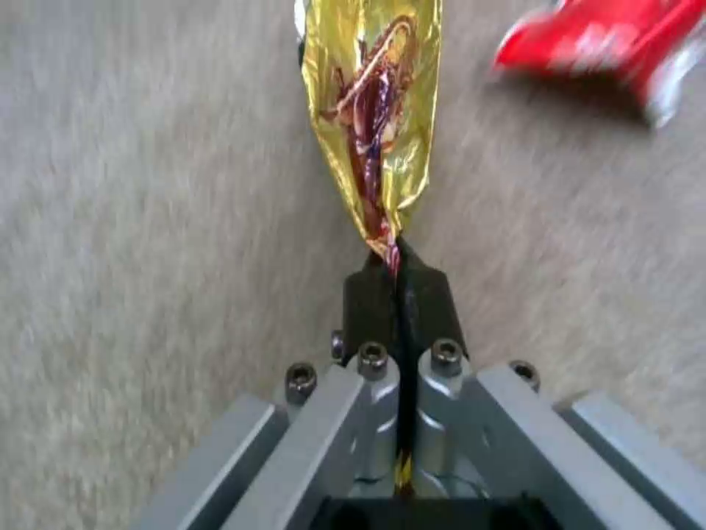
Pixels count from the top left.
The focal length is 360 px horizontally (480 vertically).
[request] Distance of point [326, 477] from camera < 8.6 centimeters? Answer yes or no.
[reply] Yes.
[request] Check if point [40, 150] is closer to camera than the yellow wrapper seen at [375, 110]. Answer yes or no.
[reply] No.
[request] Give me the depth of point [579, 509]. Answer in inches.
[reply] 2.2 inches.
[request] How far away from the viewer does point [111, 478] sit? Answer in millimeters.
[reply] 121 millimeters.
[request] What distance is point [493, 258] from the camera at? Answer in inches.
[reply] 6.5 inches.
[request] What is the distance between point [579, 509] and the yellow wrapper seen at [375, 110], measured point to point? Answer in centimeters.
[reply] 10.1 centimeters.
